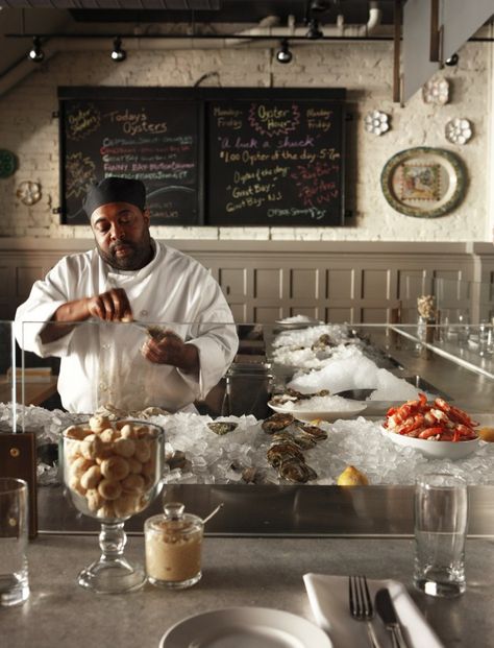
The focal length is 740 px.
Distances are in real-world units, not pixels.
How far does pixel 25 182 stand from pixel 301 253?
257 centimetres

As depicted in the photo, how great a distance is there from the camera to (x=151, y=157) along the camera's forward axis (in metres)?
6.60

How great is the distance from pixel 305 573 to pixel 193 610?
0.19 metres

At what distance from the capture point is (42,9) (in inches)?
243

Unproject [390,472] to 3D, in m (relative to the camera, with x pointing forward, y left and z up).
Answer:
(1.40, -0.27, -0.28)

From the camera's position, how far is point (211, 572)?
1.07 meters

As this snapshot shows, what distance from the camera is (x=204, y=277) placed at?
258cm

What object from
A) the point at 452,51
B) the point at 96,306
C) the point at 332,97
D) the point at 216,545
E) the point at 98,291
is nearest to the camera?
the point at 216,545

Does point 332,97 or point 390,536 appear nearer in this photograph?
point 390,536

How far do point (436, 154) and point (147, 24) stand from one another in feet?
9.29

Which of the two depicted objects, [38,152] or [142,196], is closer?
[142,196]

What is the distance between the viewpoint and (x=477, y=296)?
4.13m

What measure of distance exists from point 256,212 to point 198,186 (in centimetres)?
57

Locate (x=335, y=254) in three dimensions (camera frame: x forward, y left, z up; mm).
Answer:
(6645, -796, 631)

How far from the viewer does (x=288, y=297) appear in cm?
672

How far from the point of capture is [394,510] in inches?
49.5

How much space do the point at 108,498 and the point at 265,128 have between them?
5.92 meters

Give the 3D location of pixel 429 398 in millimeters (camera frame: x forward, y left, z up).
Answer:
(1587, -395, -160)

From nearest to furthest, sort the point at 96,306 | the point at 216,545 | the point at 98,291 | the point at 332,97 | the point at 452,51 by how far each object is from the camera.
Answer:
the point at 216,545 → the point at 96,306 → the point at 98,291 → the point at 452,51 → the point at 332,97

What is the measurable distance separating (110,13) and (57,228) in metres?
1.92

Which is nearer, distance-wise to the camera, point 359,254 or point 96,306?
point 96,306

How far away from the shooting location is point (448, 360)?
1.94 metres

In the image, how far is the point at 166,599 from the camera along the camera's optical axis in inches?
38.7
